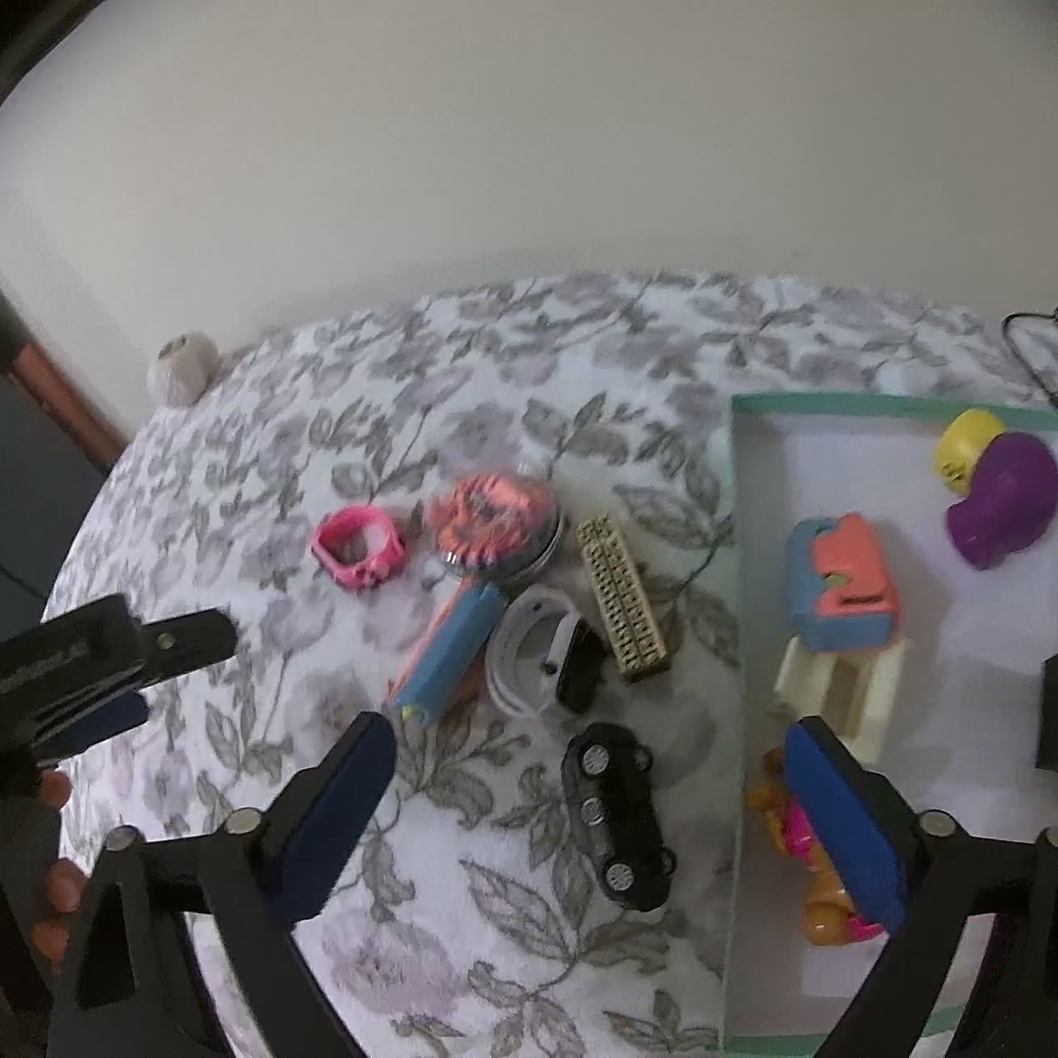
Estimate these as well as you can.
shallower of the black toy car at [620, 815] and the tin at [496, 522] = black toy car
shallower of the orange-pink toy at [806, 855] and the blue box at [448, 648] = orange-pink toy
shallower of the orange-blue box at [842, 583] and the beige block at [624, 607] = orange-blue box
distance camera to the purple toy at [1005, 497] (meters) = 0.160
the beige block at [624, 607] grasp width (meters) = 0.022
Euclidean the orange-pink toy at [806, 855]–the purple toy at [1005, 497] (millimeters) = 170
